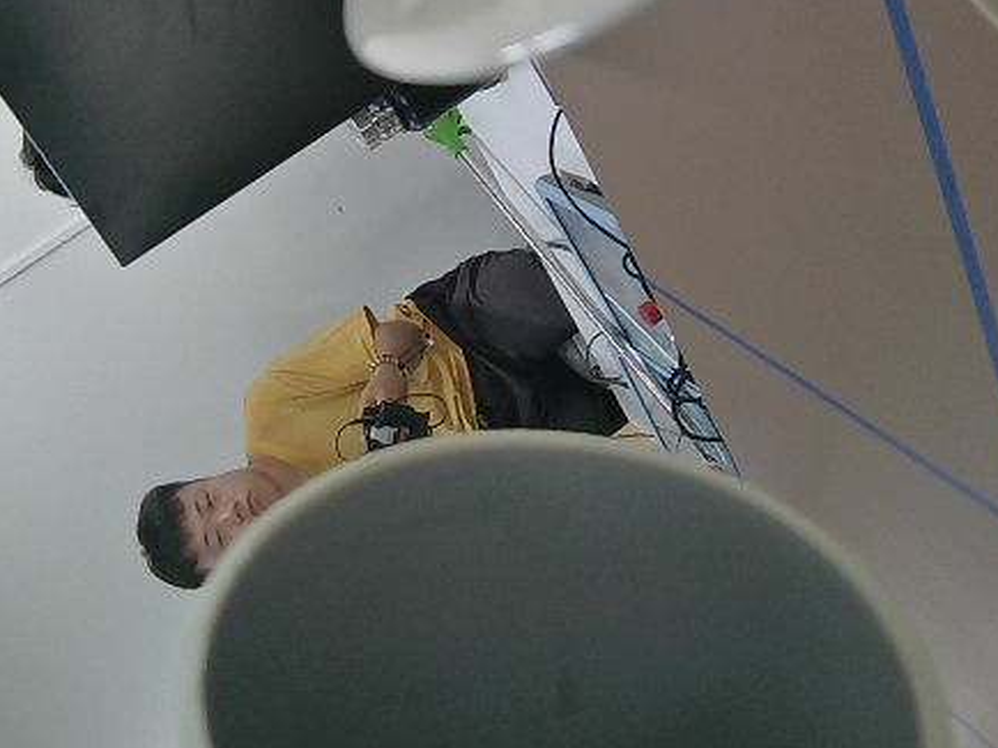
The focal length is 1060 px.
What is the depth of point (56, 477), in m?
2.81
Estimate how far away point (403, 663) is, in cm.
15.5
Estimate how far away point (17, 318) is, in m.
2.66
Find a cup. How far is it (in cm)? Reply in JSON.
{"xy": [495, 606], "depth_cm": 15.7}
